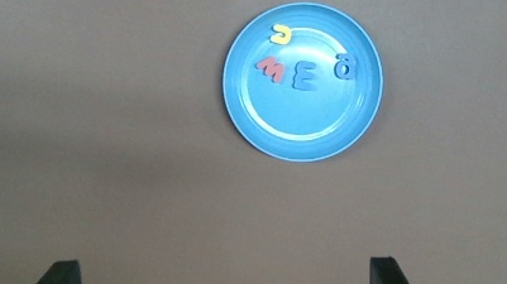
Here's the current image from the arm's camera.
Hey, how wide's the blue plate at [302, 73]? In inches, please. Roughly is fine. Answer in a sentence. The breadth of the blue plate at [302, 73] is about 8 in.
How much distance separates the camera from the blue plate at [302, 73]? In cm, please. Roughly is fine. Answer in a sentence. The blue plate at [302, 73] sits 62 cm from the camera.
